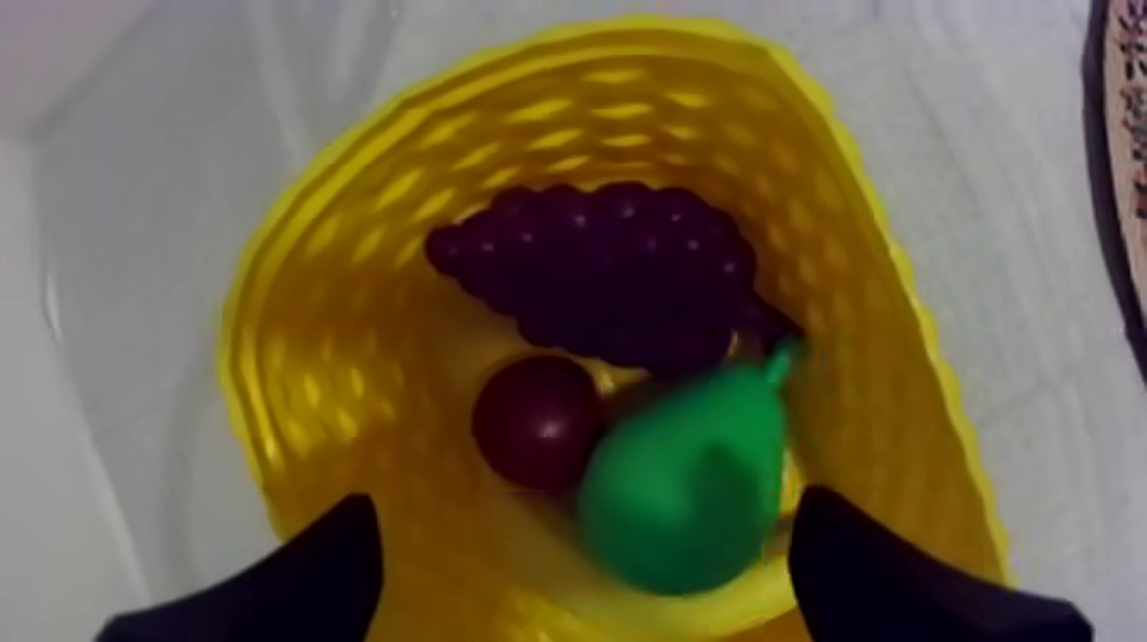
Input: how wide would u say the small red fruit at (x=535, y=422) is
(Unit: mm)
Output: 44 mm
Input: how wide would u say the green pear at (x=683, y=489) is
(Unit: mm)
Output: 66 mm
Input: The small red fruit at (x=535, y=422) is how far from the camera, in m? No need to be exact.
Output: 0.23 m
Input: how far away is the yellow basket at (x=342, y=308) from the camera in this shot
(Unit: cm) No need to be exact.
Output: 21 cm
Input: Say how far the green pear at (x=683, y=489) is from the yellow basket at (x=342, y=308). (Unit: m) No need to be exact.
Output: 0.13 m
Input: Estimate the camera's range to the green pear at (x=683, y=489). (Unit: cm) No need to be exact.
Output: 21 cm
